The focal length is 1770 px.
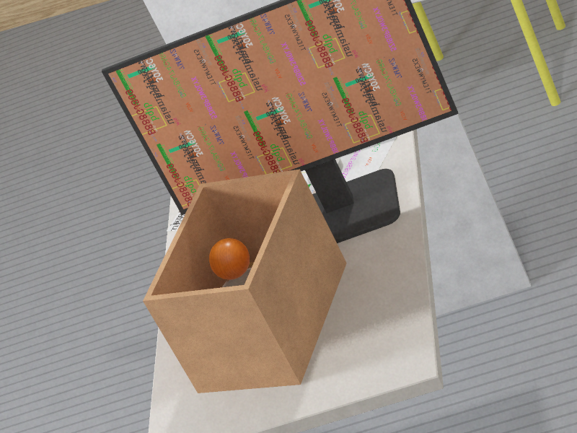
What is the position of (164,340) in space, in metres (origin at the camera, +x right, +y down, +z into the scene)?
(-0.223, 0.223, 3.187)

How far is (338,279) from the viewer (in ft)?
10.208

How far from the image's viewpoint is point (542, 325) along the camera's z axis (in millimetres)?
4207

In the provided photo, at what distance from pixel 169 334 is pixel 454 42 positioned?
8.572 ft

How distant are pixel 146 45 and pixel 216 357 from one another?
3.330m

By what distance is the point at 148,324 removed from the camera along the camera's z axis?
4853 mm

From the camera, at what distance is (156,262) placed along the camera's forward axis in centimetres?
507.7

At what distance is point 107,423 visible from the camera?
4.582 metres

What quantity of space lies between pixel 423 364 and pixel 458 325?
4.882 ft

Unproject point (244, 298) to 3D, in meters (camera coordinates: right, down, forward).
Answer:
(-0.071, 0.132, 2.836)

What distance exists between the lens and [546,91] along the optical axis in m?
4.867

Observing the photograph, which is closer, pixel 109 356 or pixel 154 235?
pixel 109 356

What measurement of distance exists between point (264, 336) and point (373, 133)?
0.484 m

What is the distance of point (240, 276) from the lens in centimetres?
303.4

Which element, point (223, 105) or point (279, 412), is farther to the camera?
point (223, 105)

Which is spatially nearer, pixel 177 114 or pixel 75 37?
pixel 177 114

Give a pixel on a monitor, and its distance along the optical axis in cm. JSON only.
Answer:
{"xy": [288, 101], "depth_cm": 311.9}

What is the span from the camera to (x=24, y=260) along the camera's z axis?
537.1 centimetres
